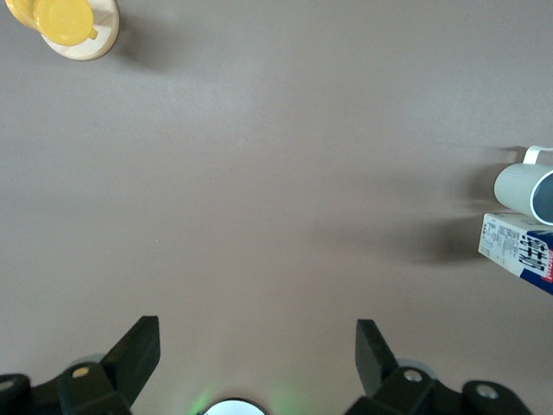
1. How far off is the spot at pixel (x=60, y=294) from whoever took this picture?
654 millimeters
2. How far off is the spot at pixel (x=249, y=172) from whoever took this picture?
579 millimeters
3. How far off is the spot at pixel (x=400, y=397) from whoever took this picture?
94 millimeters
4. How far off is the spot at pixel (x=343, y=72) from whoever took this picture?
534 millimeters
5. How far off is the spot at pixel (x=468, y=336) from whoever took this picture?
630 millimeters
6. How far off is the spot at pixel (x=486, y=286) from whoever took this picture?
605 millimeters
